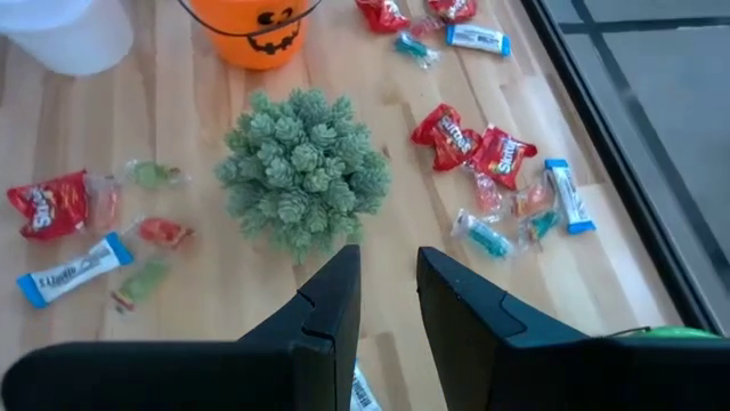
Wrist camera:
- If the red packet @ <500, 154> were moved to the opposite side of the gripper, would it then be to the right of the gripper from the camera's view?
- No
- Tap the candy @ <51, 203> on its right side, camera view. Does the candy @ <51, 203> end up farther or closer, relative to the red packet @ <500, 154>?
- Farther
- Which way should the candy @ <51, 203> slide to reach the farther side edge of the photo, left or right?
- Right
